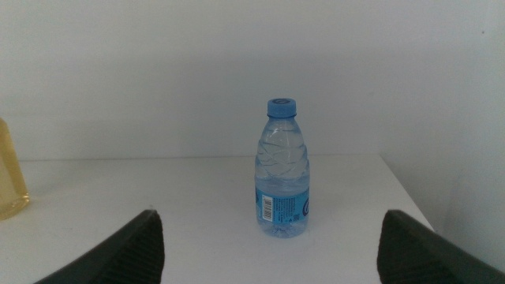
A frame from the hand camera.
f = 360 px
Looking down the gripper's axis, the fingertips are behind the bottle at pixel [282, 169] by 259 mm.
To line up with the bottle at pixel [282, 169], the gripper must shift right.
